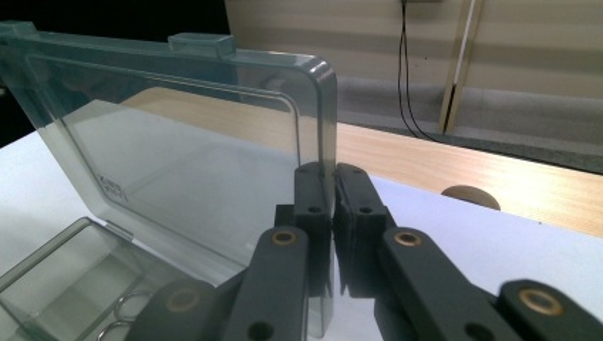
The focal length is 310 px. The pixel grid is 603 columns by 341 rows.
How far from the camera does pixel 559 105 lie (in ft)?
4.127

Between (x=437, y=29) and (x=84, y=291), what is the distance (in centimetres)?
134.4

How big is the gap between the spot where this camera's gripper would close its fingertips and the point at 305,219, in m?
0.040

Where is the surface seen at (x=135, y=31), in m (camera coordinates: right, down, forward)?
(-0.481, -0.403, 0.894)

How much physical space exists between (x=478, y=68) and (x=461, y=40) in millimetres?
138

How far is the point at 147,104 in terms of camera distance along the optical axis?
0.465 ft

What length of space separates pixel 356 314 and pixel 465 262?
8.6cm

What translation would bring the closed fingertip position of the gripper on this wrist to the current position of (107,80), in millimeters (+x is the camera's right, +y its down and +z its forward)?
(-101, -49, 34)

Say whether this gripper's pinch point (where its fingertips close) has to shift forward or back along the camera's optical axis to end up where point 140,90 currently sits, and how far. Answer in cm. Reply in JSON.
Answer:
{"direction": "forward", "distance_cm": 2.3}

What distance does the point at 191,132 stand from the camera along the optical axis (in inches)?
5.26

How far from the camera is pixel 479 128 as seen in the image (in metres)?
1.447

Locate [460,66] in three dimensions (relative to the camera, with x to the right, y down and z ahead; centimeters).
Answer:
(64.0, -41.9, 123.7)

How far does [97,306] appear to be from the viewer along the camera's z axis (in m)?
0.216

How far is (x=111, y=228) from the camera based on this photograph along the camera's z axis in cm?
23.2

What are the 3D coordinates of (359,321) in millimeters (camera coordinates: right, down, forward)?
(36, 94, 190)

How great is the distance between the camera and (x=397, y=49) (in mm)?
1294

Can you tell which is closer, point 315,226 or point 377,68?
point 315,226

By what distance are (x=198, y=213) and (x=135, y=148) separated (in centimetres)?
5.2

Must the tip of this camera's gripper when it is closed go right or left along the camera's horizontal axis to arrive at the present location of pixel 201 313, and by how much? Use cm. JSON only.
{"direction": "left", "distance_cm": 2.5}

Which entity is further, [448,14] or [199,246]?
[448,14]

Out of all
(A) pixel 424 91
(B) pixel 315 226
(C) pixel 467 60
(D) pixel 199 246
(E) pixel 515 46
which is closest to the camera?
(B) pixel 315 226

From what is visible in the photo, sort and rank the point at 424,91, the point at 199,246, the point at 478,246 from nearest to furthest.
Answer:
1. the point at 199,246
2. the point at 478,246
3. the point at 424,91

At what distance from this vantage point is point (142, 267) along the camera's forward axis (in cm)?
23.3

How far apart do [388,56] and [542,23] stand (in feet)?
1.728

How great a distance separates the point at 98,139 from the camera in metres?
0.191

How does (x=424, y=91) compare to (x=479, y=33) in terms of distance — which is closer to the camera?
(x=479, y=33)

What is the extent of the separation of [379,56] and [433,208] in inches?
48.71
